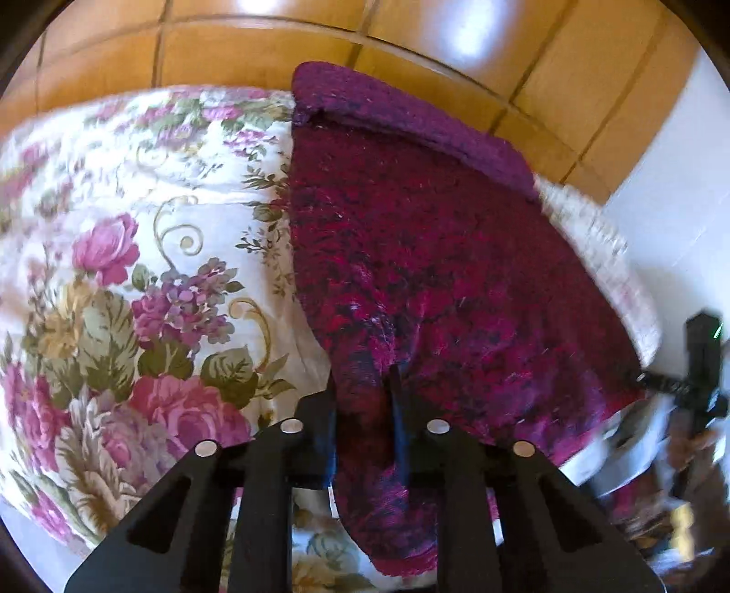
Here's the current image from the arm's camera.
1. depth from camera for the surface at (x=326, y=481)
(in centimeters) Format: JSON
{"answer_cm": 6.2}
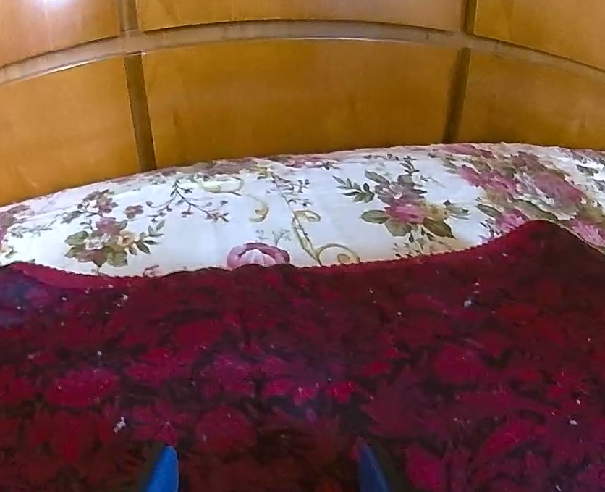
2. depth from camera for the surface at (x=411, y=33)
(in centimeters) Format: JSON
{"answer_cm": 49.6}
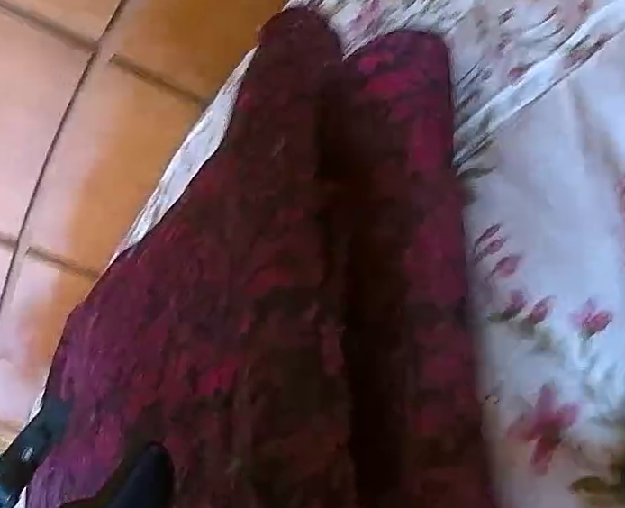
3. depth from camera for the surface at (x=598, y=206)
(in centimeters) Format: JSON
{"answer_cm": 12.4}
